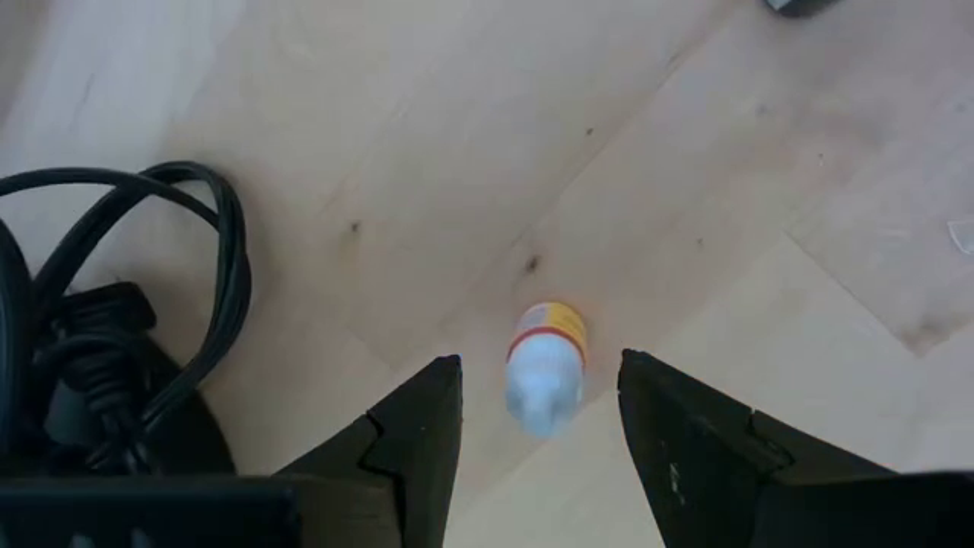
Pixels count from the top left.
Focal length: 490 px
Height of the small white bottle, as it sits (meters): 0.043
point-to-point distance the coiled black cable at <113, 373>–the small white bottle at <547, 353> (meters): 0.110
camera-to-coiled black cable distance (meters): 0.125
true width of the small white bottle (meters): 0.017
